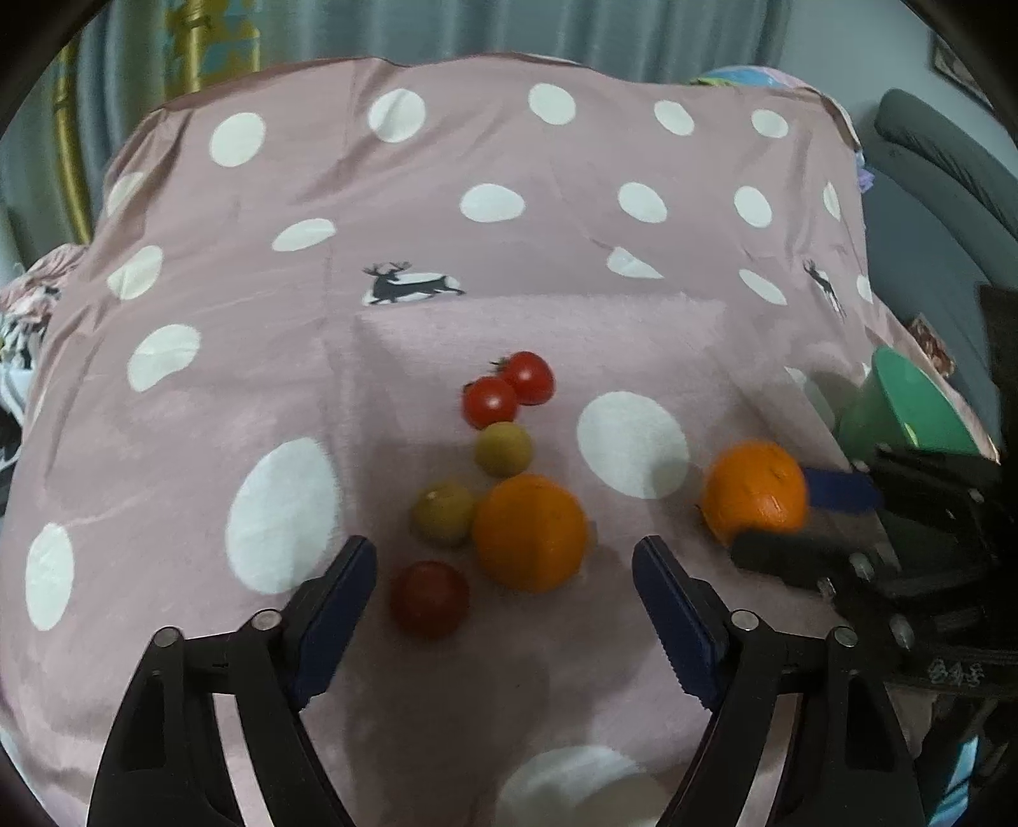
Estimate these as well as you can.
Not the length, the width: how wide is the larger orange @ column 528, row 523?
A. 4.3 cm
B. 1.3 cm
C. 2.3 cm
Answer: A
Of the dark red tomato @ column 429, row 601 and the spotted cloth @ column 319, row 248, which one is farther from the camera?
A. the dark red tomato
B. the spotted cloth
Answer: B
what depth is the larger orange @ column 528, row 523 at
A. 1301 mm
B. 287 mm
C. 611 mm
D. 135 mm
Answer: D
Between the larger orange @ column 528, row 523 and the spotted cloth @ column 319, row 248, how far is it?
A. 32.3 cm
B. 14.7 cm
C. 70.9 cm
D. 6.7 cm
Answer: A
